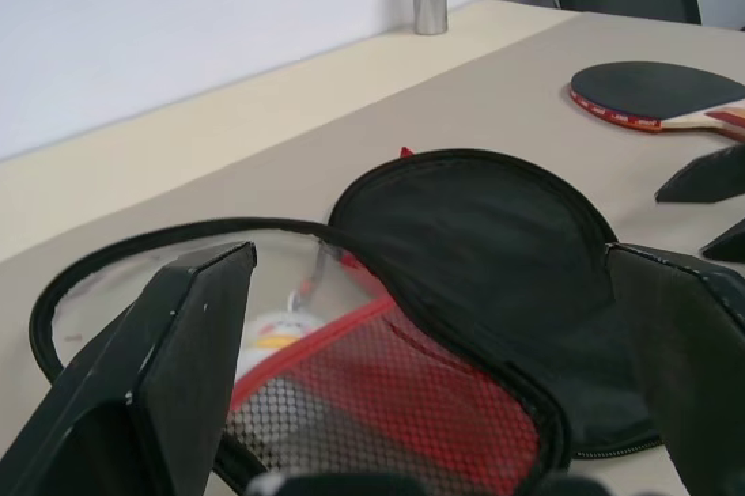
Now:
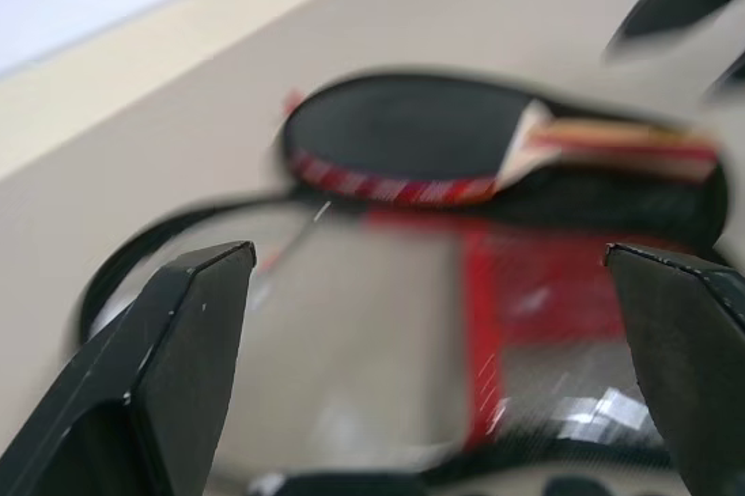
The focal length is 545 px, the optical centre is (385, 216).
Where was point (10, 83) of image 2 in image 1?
[234, 89]
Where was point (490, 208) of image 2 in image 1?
hidden
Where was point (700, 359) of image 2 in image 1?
on the gripper
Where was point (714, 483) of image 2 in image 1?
on the gripper
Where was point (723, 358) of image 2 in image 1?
on the gripper
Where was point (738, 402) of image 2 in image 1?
on the gripper
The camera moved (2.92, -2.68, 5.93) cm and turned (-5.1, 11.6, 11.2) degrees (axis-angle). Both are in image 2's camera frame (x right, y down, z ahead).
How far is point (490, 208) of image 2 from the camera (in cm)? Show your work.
Same point in image 1: hidden, so can't triangulate
Depth ≈ 28.6 cm
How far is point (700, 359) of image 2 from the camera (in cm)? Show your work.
Same point in image 1: it moves with the camera, so can't triangulate
Depth ≈ 7.5 cm
